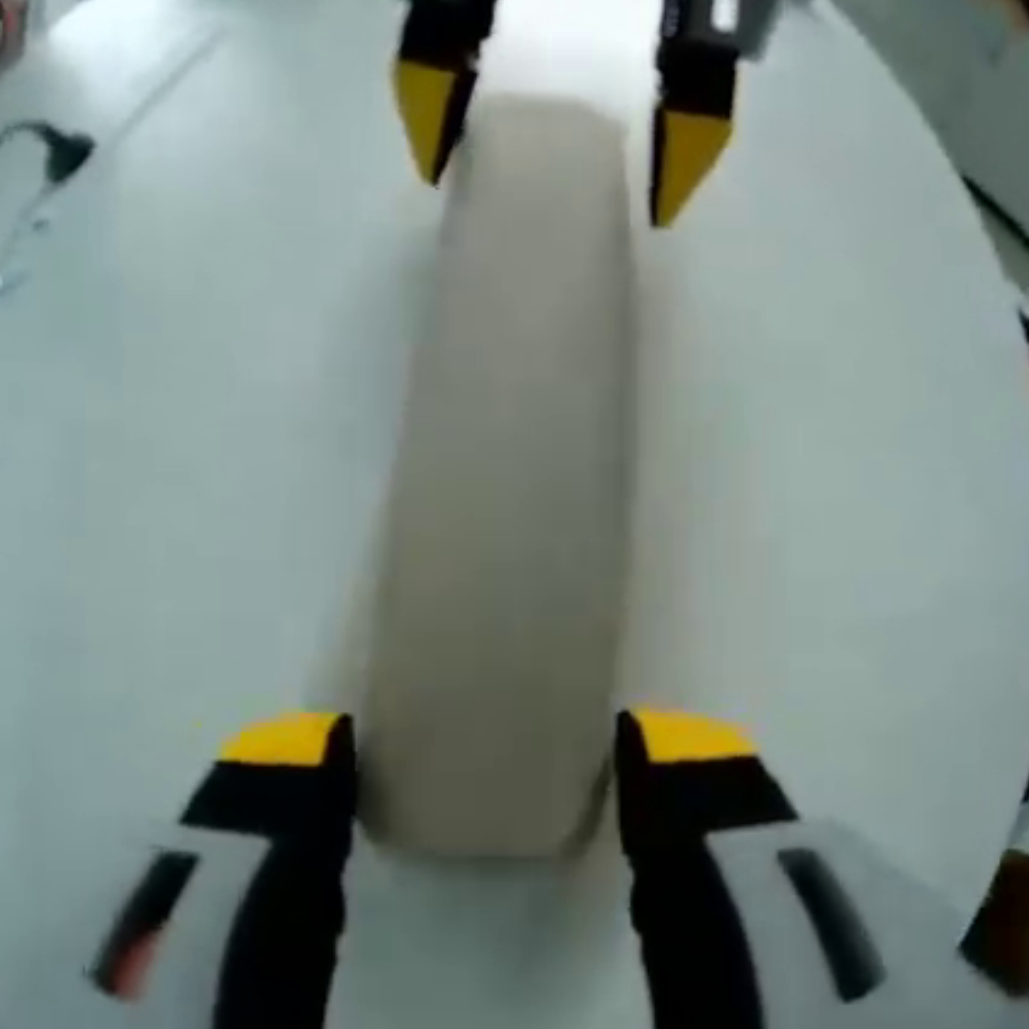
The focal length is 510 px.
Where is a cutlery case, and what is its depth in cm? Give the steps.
Position in the image: (502, 490)
Edges: (396, 465), (631, 489)
Size in the image = sqrt((631 - 396)^2 + (489 - 465)^2) = 236 px
Physical size: about 5.4 cm
Depth = focal length * physical size / size in the image = 510 * 5.4 / 236 = 11.7 cm
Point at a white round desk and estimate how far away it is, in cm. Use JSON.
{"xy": [159, 451], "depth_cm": 14.0}
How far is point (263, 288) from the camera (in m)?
0.155
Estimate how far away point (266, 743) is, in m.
0.084
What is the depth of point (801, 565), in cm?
13.8
